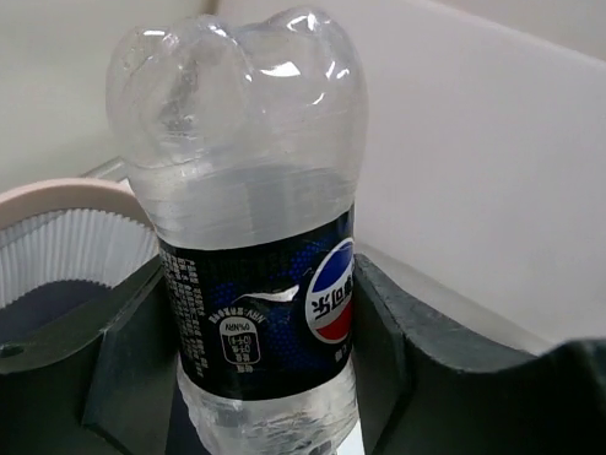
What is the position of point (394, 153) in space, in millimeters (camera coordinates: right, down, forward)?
(146, -118, 770)

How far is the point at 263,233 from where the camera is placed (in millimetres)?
99

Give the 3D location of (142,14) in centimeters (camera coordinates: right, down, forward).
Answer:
(-22.7, -30.3, 65.9)

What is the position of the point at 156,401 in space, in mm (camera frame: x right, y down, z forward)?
(-35, 42, 115)

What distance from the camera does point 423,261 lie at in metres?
0.836

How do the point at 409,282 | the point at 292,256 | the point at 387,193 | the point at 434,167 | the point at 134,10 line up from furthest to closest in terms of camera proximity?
the point at 409,282
the point at 387,193
the point at 434,167
the point at 134,10
the point at 292,256

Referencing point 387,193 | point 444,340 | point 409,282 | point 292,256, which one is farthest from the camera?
point 409,282

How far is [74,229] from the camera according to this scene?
0.355 m

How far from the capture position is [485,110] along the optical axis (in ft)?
2.265

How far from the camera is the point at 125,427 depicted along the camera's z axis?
3.71 inches

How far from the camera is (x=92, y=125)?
714 mm

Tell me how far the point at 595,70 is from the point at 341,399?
2.193 feet

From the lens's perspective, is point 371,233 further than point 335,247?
Yes

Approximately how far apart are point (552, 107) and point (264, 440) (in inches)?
26.65

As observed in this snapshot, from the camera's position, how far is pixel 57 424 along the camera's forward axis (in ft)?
0.220

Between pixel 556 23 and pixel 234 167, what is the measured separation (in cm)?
67.8

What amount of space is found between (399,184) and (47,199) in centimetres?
57.4

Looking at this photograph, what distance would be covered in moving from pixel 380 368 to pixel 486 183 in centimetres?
69.2

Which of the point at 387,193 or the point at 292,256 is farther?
the point at 387,193

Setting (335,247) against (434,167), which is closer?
(335,247)

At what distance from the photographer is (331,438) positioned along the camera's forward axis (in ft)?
0.427

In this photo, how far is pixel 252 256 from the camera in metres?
0.100

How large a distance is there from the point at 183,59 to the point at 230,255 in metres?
0.040
